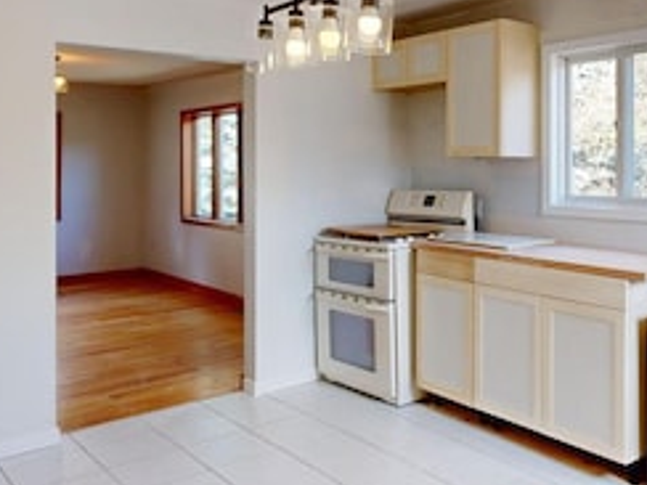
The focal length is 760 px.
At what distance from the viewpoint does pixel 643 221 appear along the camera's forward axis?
3.57 meters

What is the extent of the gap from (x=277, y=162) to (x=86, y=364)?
203 centimetres

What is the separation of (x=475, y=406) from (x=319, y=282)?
52.6 inches

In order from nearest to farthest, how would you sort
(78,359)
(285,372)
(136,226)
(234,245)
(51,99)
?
(51,99) → (285,372) → (78,359) → (234,245) → (136,226)

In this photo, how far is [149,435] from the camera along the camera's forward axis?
412 centimetres

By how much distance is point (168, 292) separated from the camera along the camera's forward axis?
26.7ft

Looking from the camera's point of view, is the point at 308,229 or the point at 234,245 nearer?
the point at 308,229

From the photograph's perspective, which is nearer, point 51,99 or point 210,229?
point 51,99

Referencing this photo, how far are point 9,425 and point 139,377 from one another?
1.25 meters

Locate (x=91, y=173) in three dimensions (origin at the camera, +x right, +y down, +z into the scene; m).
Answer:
(-2.49, -0.81, 9.05)

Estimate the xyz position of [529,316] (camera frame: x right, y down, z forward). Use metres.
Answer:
(0.98, 0.35, 3.53)

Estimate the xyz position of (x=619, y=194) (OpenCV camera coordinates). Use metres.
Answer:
(1.55, -0.24, 3.75)

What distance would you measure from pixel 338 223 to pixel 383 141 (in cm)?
63

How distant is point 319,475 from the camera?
3484 millimetres

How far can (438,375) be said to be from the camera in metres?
4.13

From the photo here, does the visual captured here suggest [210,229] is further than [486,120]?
Yes

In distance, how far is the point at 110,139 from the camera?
912cm

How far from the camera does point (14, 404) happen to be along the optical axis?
3980 millimetres

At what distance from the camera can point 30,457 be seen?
155 inches

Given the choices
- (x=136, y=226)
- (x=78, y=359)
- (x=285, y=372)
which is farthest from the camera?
(x=136, y=226)

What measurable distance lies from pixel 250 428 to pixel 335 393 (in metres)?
0.65

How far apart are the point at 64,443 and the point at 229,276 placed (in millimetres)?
3755

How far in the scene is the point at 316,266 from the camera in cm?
480
